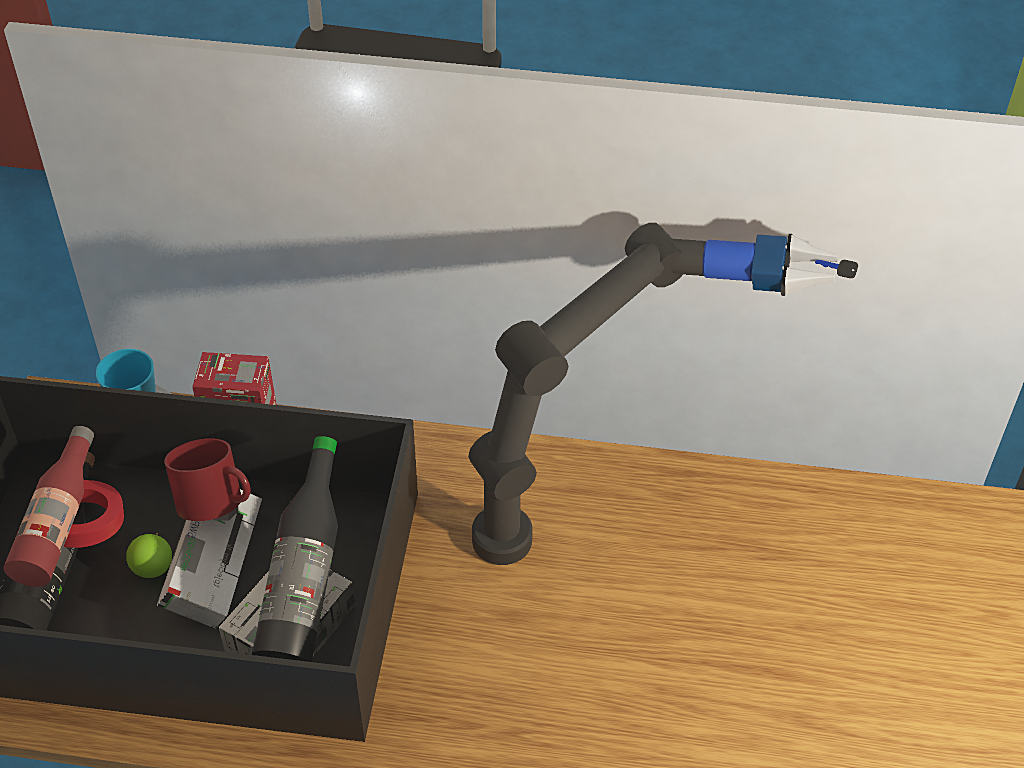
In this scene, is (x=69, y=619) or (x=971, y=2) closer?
(x=69, y=619)

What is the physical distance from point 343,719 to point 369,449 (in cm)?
39.7

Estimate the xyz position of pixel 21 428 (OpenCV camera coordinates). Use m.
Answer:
(-0.710, 0.064, 2.204)

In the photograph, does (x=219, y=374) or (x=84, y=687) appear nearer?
(x=84, y=687)

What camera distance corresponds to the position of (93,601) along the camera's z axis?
208.5cm

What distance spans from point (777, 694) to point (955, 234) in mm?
717

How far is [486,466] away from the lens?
2001 millimetres

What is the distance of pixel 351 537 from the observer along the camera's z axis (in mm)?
2158

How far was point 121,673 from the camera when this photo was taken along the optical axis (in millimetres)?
1899

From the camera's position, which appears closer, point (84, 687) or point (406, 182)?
point (84, 687)

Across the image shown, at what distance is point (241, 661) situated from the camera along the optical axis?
6.027 feet

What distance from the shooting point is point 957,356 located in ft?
7.819

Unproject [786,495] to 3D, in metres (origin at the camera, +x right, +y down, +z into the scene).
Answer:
(0.399, 0.162, 2.216)

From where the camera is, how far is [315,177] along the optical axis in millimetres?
2294

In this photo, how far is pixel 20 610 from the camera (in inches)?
78.27

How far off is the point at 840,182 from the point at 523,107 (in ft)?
1.513

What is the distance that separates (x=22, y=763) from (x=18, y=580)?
825 mm
